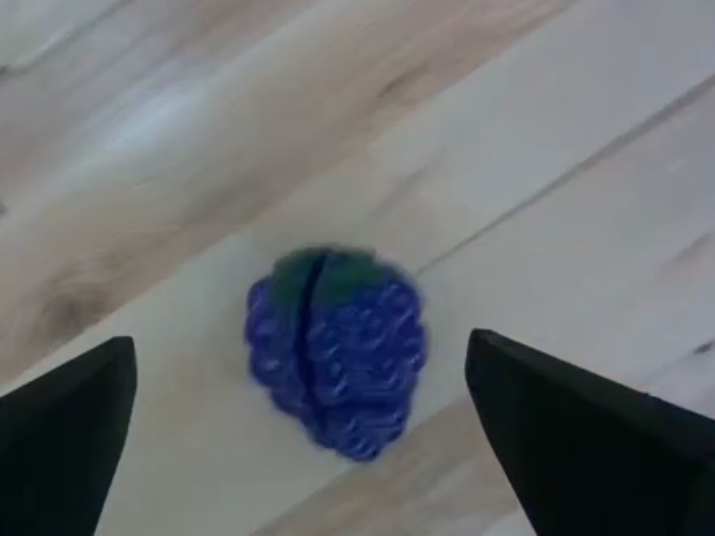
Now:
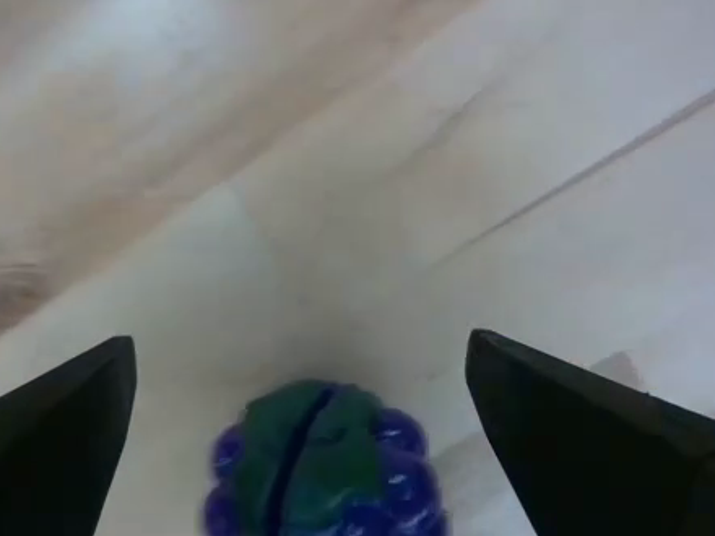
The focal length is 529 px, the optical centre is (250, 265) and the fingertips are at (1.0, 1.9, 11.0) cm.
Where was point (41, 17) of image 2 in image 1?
[118, 108]
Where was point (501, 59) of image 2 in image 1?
[436, 145]
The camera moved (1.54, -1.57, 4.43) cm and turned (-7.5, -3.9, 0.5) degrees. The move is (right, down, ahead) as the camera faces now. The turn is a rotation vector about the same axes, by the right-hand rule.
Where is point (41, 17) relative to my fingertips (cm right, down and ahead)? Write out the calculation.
Match in image 1: (118, 108)
Lens distortion: small
With the camera's turn undone = (118, 108) rotated by (7.5, 3.9, -0.5) degrees = (149, 33)
Disparity in x = 149 - 41 = 108 px
Pixels from centre = 149 - 250 = -101 px
Depth = (focal length · move right - pixels from centre · move ahead) / disparity = (529 · 1.54 - (-101) · 4.43) / 108 = (814.66 - (-447.43)) / 108 = 1262.09 / 108 = 11.7 cm
Right of the camera = (x - centre x) · depth / focal length = (41 - 250) · 11.7 / 529 = -4.6 cm
Down from the camera = (y - centre y) · depth / focal length = (17 - 265) · 11.7 / 529 = -5.5 cm
Offset = (right, down, depth) - fingertips = (-4.6, -5.5, 11.7) - (1.0, 1.9, 11.0) = (-5.6, -7.4, 0.7) cm
Is that point where the fingertips would close? no
